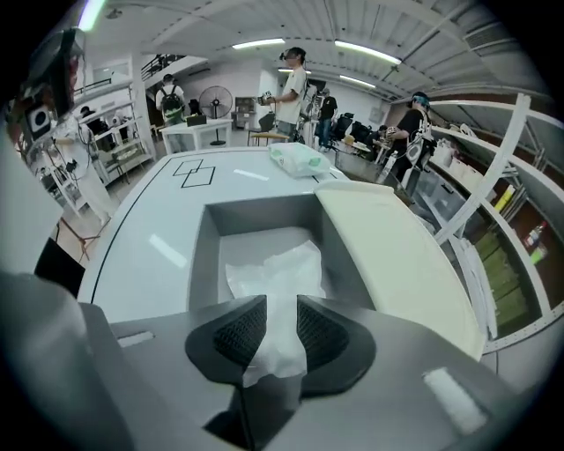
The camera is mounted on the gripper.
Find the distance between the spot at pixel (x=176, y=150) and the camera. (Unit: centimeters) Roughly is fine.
208cm
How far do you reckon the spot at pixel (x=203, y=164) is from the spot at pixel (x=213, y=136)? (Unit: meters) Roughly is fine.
3.88m
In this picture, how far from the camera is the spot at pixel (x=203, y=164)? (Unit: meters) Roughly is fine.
0.33m
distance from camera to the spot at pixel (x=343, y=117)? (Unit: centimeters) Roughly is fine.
303cm
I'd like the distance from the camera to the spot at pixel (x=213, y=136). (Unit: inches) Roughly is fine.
118in
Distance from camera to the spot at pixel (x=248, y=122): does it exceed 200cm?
yes
